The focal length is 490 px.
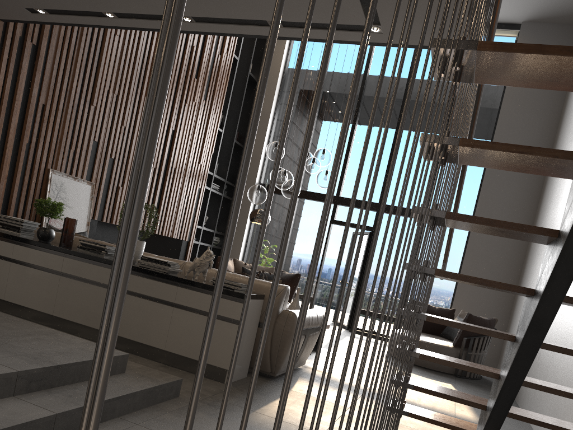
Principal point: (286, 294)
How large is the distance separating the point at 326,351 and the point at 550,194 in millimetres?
4144

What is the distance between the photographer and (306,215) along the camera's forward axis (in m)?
9.94

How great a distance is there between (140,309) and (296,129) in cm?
717

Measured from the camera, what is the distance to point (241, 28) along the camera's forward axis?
372 cm

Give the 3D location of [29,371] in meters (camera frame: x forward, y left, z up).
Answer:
(2.29, 1.20, -0.36)

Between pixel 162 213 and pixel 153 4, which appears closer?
pixel 153 4

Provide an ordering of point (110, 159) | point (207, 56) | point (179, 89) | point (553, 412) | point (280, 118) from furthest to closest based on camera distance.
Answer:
1. point (280, 118)
2. point (207, 56)
3. point (179, 89)
4. point (110, 159)
5. point (553, 412)

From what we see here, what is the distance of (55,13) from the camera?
4.23 meters

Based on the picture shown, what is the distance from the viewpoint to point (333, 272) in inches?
1087

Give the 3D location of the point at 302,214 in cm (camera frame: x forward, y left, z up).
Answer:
(997, -32, 163)

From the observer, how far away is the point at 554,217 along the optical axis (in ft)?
20.6

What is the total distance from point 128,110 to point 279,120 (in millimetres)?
4332

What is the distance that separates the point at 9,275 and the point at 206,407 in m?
2.55

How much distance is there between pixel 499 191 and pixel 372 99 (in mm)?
3025

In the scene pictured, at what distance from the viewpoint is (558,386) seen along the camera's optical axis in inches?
103

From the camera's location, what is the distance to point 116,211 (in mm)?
6708

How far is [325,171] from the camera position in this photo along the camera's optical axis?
239 inches

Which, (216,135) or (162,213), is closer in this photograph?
(162,213)

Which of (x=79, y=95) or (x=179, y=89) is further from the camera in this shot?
(x=179, y=89)

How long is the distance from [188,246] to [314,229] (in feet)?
8.64

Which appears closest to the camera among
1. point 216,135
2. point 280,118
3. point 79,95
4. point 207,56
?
point 79,95

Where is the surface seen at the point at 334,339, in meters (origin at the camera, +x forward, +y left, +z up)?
(7.80, -0.77, -0.70)

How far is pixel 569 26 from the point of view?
821cm
